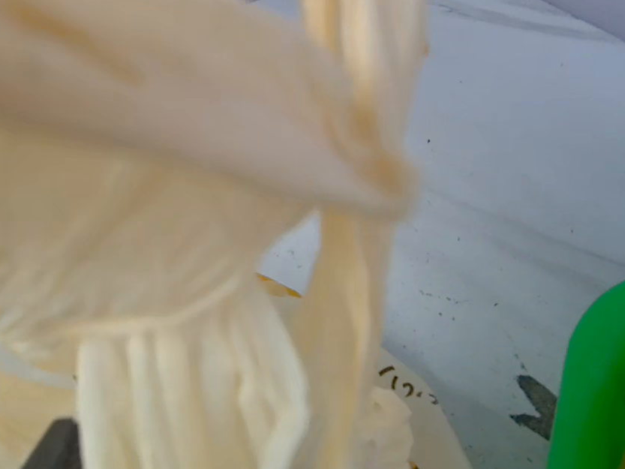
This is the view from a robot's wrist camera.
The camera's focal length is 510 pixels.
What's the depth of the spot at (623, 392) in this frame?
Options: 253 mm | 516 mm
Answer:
253 mm
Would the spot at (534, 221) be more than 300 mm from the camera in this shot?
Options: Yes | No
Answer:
Yes
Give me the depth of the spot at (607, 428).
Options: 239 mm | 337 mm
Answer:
239 mm
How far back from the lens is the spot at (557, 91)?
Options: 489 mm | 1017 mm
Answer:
489 mm
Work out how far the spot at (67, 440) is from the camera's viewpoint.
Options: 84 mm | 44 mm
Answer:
84 mm
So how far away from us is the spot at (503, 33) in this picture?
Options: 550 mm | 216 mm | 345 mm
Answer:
550 mm
